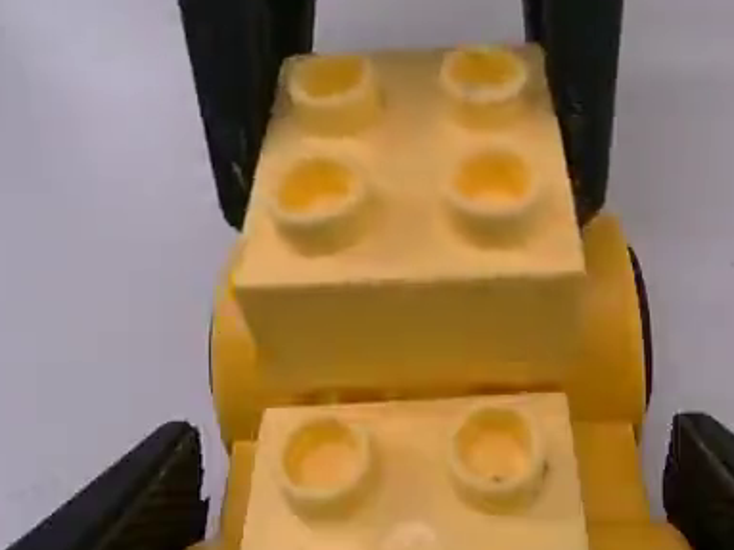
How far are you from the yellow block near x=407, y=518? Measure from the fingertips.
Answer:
24mm
